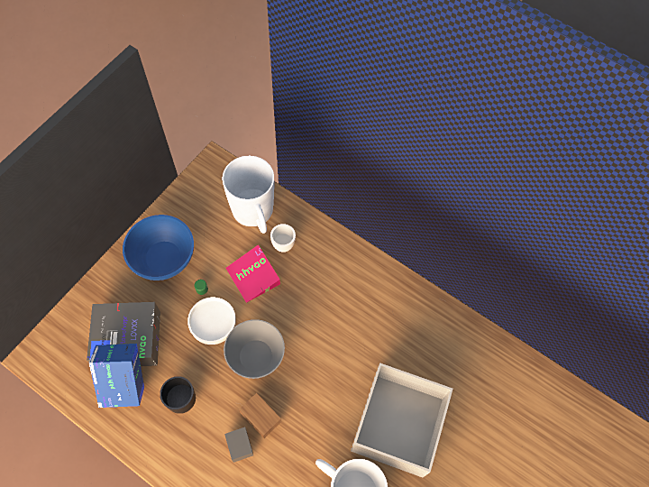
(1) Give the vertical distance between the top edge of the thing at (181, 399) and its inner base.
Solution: Roughly 0.04 metres.
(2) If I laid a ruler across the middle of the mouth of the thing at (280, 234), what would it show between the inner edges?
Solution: Roughly 0.04 metres.
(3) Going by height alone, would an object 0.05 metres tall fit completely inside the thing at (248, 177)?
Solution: Yep.
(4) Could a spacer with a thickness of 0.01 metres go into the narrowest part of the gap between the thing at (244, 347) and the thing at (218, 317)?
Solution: Yep.
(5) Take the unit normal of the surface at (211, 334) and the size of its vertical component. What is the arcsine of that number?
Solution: Roughly 90 deg.
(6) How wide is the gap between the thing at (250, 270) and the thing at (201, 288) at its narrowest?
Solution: Roughly 0.05 metres.
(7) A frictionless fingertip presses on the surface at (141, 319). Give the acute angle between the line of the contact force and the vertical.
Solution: Roughly 0 deg.
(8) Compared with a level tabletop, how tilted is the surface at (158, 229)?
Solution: Roughly 55 deg.
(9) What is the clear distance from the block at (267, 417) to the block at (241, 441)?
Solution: Roughly 0.01 metres.
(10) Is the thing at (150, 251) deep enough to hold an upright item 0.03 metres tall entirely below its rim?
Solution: Yep.
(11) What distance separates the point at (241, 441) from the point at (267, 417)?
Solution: Roughly 0.06 metres.
